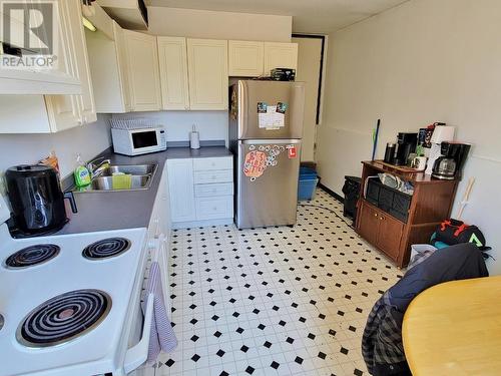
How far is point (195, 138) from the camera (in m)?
3.514
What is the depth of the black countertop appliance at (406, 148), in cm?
278.1
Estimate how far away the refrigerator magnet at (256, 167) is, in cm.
306.6
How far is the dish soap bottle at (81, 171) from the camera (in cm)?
211.3
